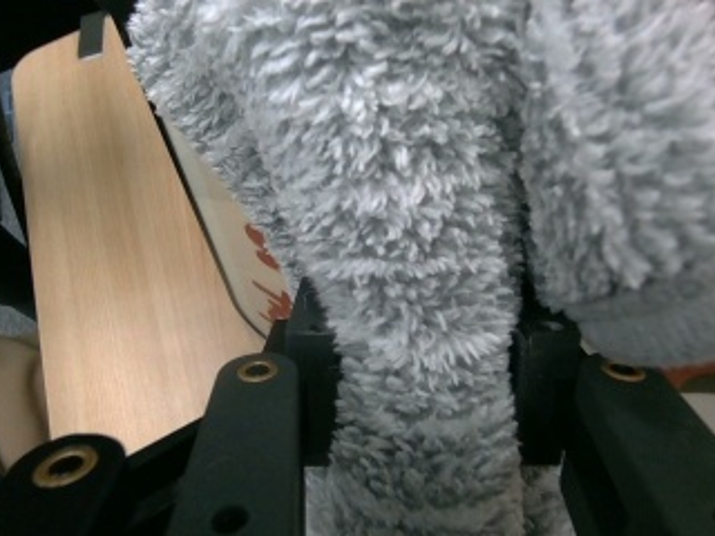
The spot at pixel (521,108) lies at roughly 67 millimetres from the camera.
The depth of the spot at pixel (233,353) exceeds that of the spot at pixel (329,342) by 211 millimetres.
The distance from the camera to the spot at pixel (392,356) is 73 millimetres.
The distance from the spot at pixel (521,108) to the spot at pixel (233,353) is 252 millimetres.
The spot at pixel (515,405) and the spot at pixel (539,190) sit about 34 millimetres from each other.
